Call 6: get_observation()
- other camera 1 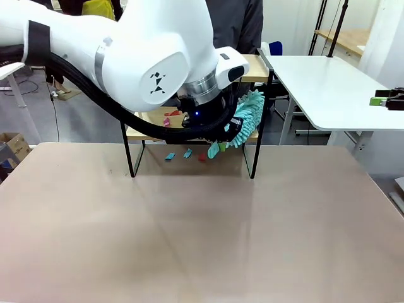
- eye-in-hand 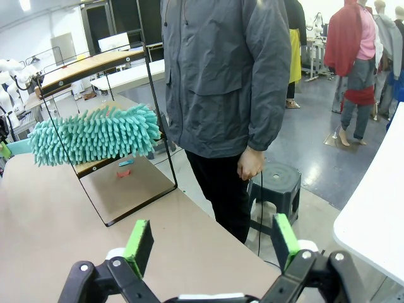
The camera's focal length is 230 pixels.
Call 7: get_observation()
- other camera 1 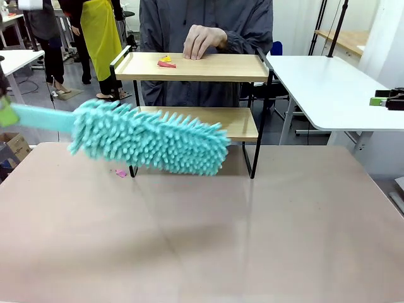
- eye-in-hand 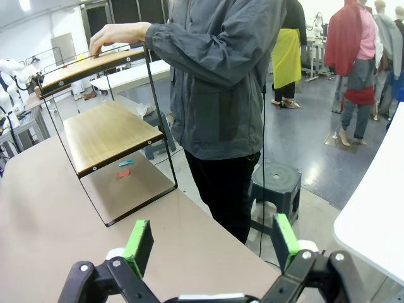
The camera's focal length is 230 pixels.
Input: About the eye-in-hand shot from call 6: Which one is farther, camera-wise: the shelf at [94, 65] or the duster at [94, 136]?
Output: The duster
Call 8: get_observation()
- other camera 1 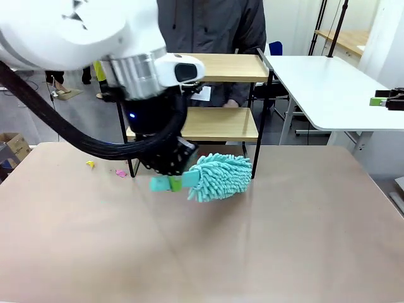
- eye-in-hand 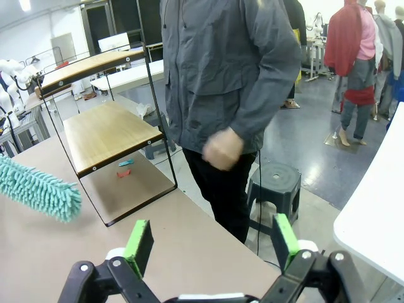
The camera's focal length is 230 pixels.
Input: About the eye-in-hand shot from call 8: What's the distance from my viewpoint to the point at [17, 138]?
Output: 71.6 inches
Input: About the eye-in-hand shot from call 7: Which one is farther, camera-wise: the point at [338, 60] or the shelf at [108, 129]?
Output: The point at [338, 60]
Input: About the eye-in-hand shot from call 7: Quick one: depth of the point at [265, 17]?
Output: 16.2 inches
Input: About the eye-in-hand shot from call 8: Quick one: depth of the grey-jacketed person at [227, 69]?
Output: 22.8 inches
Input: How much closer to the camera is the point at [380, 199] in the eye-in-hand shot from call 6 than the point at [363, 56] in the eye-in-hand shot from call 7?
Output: 41.3 inches
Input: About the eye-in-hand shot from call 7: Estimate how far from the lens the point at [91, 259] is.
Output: 16.4 inches
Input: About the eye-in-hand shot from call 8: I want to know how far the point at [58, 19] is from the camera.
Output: 164.5 inches
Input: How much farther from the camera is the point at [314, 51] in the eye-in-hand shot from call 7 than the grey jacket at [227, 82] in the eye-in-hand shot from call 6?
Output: 141.5 inches
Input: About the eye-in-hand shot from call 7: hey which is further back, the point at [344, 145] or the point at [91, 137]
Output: The point at [344, 145]
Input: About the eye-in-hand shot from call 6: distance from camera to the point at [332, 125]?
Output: 95.3 inches
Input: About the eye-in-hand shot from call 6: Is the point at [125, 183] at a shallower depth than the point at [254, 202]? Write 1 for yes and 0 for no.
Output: 1
